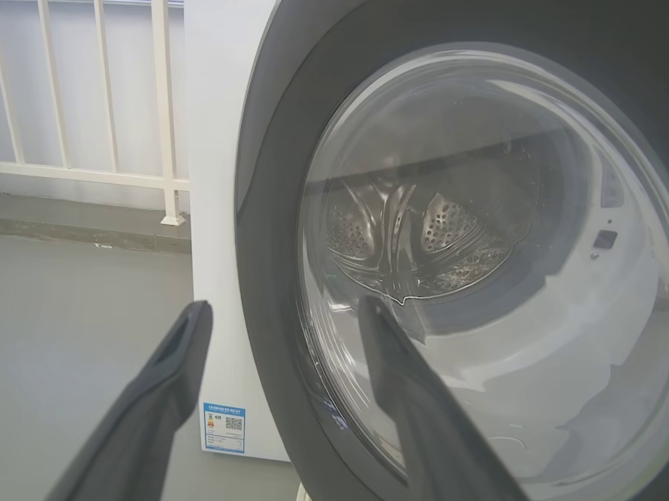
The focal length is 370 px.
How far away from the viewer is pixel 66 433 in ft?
1.915

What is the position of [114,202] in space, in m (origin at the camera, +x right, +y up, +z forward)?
(-0.799, 0.173, 1.262)

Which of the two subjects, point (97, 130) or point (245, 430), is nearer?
point (245, 430)

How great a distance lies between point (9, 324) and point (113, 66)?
0.755 metres

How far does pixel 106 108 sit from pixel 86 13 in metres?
0.258

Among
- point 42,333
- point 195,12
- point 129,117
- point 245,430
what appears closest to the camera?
point 195,12

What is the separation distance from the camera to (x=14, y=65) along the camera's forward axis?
97.9 cm

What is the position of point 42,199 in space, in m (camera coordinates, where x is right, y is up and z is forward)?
(-1.107, 0.191, 1.276)

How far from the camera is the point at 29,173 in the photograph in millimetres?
1138

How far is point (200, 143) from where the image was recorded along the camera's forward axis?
0.379 metres

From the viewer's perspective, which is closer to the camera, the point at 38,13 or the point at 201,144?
the point at 201,144

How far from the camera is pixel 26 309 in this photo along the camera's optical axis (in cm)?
84.2

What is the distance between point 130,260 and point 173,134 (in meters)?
0.424

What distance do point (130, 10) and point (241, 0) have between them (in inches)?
34.23

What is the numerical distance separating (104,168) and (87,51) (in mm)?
353

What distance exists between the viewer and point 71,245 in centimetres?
116.4

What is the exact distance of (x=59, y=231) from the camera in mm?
1151

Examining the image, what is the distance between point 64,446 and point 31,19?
3.724 feet

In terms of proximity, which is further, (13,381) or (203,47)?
(13,381)

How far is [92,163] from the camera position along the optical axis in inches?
44.40

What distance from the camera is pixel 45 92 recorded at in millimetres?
1019

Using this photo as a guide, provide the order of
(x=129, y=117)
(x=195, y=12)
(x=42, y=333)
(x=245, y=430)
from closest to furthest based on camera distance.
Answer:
(x=195, y=12)
(x=245, y=430)
(x=42, y=333)
(x=129, y=117)

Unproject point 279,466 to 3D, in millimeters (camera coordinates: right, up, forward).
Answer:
(-90, -354, 604)
